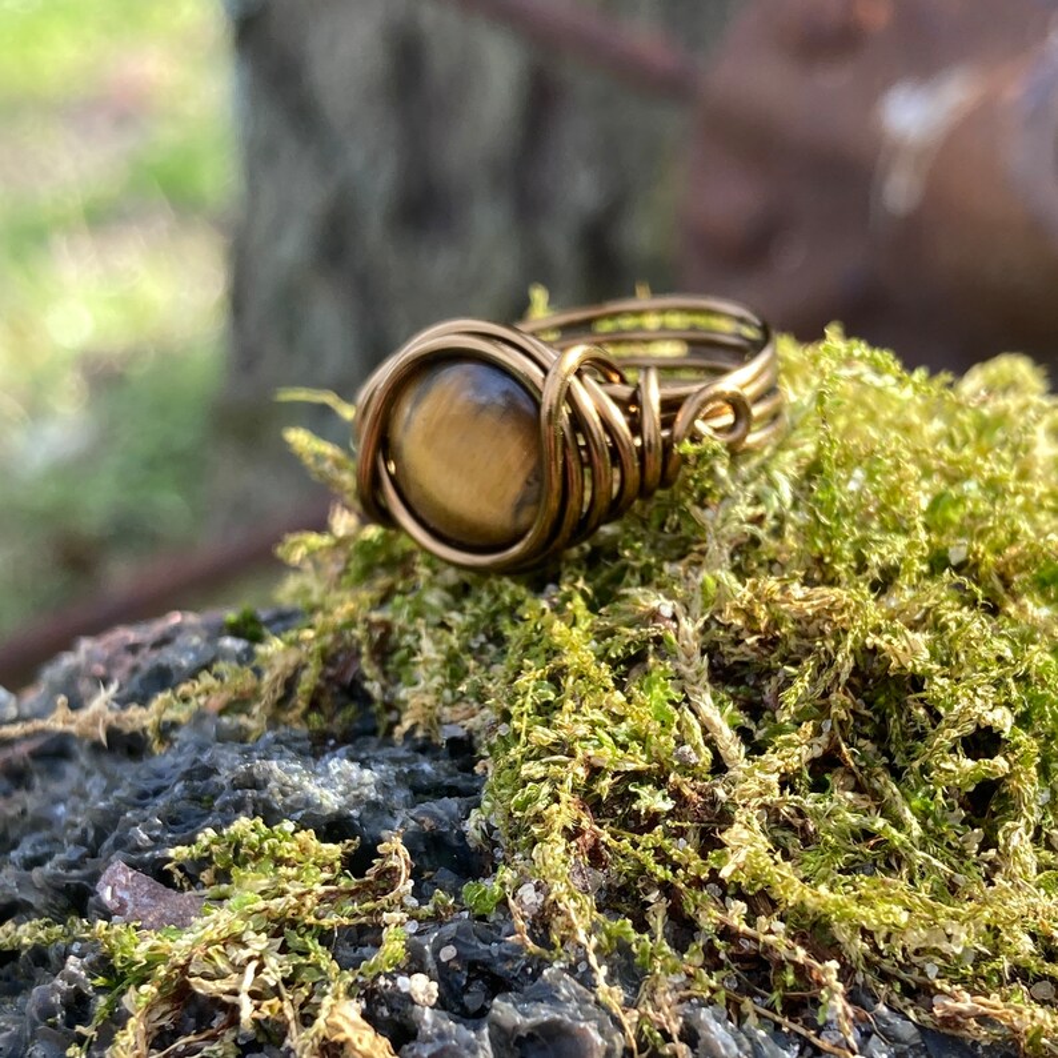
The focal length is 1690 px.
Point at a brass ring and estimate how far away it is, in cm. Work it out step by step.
Position in the image: (556, 420)
Endpoints: (360, 484), (772, 352)
Apparent size = √((772 - 360)² + (484 - 352)²) = 433 px
True size ≈ 2.3 cm
Depth = focal length × true size / apparent size = 1690 × 2.3 / 433 = 9.0 cm
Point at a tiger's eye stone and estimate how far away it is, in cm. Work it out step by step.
Position in the image: (468, 452)
Endpoints: (443, 363), (495, 546)
Apparent size = √((495 - 443)² + (546 - 363)²) = 190 px
True size ≈ 1.0 cm
Depth = focal length × true size / apparent size = 1690 × 1.0 / 190 = 8.9 cm
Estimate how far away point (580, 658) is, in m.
0.084
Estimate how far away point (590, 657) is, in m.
0.084
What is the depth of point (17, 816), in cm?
8.9
